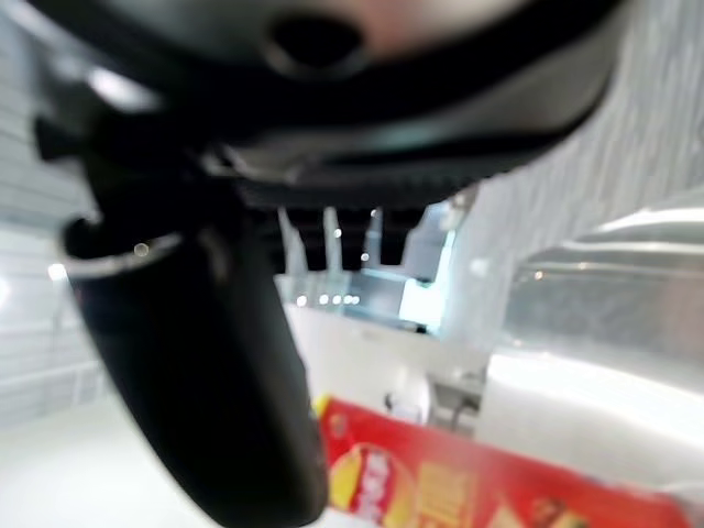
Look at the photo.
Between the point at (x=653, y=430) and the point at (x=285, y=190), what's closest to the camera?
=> the point at (x=285, y=190)
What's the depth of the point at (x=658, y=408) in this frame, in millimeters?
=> 247 mm
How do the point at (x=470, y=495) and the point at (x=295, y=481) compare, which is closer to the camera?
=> the point at (x=295, y=481)
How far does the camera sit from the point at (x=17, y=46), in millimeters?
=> 39 mm
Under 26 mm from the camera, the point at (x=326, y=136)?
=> nope
